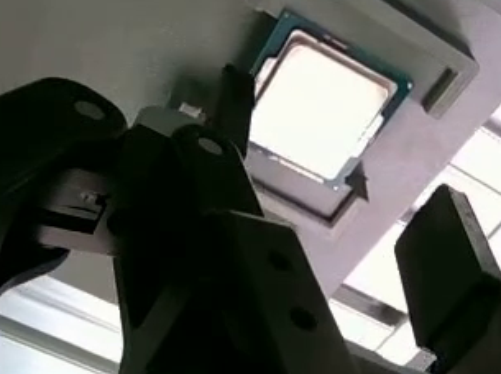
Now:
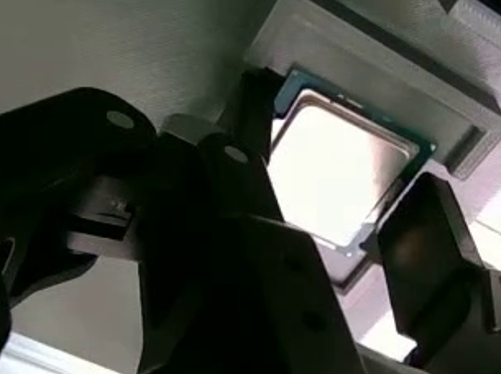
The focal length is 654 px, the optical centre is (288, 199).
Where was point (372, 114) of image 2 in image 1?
[355, 53]
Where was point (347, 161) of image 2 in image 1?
[333, 98]
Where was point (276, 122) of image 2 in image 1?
[269, 61]
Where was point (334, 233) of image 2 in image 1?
[322, 167]
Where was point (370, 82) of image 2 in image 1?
[354, 26]
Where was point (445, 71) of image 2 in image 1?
[423, 19]
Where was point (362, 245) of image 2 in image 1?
[347, 179]
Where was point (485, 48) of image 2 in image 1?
out of view
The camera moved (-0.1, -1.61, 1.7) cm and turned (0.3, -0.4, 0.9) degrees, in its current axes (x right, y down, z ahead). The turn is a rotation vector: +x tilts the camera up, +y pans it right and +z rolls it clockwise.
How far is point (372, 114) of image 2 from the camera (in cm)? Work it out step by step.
Same point in image 1: (355, 53)
Lens distortion: small
With the camera's turn undone = (355, 53) rotated by (-0.3, 0.4, -0.9) degrees = (357, 55)
Shift in y = 55 - 114 = -59 px
Pixels from centre = 55 - 199 = -144 px
Depth = (focal length * move down - pixels from centre * move ahead) / shift = (654 * (-1.61) - (-144) * 1.7) / (-59) = (-1052.94 - (-244.8)) / (-59) = -808.14 / (-59) = 13.7 cm
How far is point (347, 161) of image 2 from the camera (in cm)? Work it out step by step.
Same point in image 1: (333, 98)
Lens distortion: small
With the camera's turn undone = (333, 98) rotated by (-0.3, 0.4, -0.9) degrees = (336, 101)
Shift in y = 101 - 161 = -60 px
Pixels from centre = 101 - 199 = -98 px
Depth = (focal length * move down - pixels from centre * move ahead) / shift = (654 * (-1.61) - (-98) * 1.7) / (-60) = (-1052.94 - (-166.6)) / (-60) = -886.34 / (-60) = 14.8 cm
